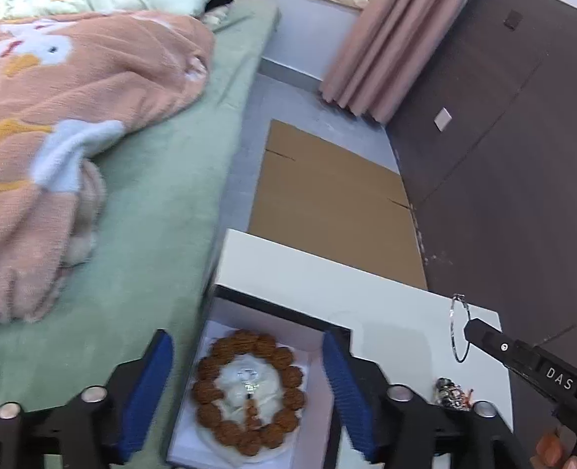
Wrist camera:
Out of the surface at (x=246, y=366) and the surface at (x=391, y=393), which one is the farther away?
surface at (x=246, y=366)
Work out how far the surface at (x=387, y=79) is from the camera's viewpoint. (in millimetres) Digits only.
1462
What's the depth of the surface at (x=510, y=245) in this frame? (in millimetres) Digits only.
766
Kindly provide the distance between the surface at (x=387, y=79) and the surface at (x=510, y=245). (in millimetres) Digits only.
1104
